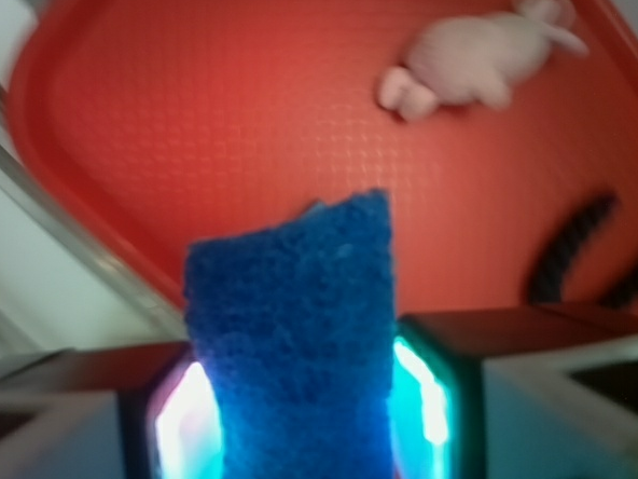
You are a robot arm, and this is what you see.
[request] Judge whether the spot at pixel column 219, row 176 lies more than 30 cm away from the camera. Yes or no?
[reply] no
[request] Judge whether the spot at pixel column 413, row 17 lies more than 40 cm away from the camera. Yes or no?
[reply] no
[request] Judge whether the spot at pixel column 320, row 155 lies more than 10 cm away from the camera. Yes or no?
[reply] yes
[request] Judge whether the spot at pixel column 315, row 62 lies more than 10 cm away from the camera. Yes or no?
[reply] yes
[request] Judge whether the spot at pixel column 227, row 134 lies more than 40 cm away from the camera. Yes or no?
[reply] no
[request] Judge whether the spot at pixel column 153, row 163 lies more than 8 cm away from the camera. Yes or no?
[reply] yes
